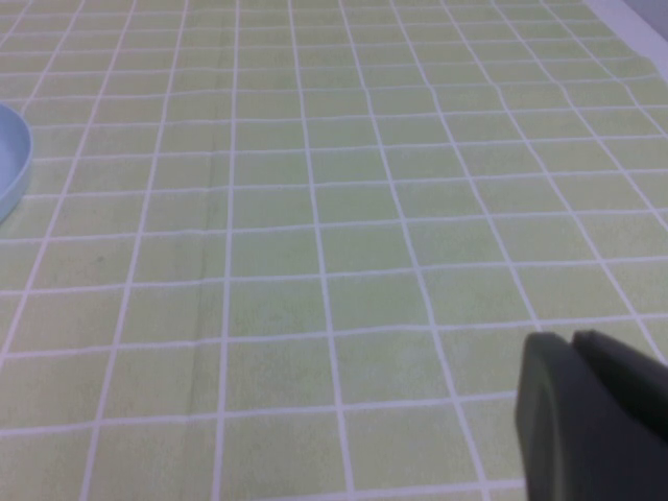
dist the point at (x=398, y=270) to the point at (x=387, y=348) (metres): 0.06
the point at (x=398, y=270) observed depth (metres): 0.34
the point at (x=432, y=364) depth (from camera) (metres): 0.29
